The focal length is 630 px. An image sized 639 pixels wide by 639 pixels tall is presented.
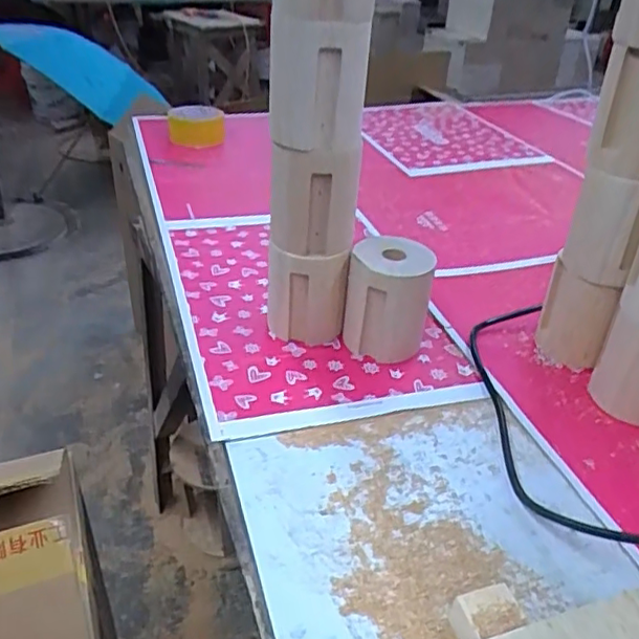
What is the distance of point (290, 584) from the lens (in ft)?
1.359

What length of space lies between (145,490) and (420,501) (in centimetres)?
96.7

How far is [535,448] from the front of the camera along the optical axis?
53.9 centimetres

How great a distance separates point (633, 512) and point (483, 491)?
11.5 centimetres

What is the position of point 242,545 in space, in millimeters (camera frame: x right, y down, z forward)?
(-59, 173, 485)

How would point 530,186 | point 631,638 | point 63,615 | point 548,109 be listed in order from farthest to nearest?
point 548,109 > point 530,186 > point 63,615 > point 631,638

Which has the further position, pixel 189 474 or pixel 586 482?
pixel 189 474

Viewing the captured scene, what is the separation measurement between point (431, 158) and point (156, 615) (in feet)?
3.155

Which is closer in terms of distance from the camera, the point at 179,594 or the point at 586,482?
the point at 586,482

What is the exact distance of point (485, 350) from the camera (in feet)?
2.154

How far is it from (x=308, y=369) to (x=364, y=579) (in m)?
0.227

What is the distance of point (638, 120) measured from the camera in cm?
51.6

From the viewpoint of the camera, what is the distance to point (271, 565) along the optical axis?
42.6 centimetres

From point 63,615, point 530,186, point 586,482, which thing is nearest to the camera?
point 63,615

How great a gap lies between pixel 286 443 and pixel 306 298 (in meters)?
0.153

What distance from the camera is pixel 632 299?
54.7 cm

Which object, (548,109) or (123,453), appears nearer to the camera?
(123,453)

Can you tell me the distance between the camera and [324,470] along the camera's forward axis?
498 millimetres

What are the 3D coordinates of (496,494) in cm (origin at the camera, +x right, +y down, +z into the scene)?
(13.8, 13.7, 49.4)

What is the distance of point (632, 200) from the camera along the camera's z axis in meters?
0.536

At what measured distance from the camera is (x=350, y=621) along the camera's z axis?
39.5 centimetres

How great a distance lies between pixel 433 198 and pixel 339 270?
45.7cm

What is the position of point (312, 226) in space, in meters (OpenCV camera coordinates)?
(-0.006, -0.086, 0.587)
